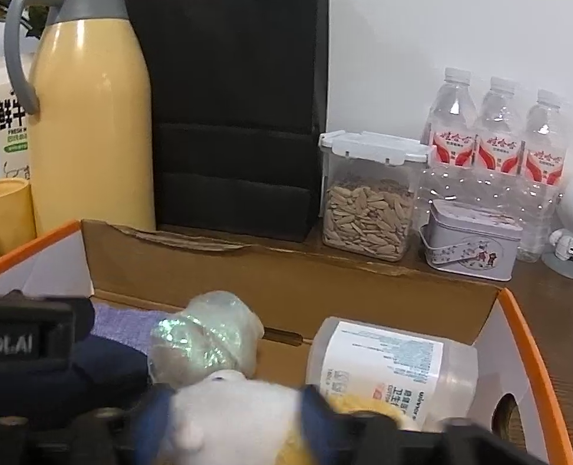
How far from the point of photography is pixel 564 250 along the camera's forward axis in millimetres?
508

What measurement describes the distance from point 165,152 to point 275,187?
0.472 feet

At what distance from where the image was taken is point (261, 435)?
0.543 feet

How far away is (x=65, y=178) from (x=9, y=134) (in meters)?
0.178

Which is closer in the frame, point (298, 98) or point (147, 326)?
point (147, 326)

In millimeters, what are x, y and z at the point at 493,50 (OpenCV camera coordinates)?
(274, -244, 494)

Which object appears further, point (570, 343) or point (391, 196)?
point (391, 196)

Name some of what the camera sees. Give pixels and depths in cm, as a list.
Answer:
- box (524,336): 20.8 cm
- case (105,372): 20.4 cm

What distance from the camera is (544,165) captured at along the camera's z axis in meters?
0.476

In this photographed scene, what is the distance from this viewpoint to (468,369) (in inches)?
7.47

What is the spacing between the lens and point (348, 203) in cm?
47.1

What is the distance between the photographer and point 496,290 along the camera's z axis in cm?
26.6

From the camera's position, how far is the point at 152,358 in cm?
22.7

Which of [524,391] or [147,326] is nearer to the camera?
[524,391]

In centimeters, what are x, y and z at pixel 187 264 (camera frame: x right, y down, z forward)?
(-7.3, 2.3, 31.6)

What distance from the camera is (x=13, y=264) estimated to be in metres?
0.255

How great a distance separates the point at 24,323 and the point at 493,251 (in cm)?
46.1

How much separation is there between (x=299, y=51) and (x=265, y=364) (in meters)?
0.326
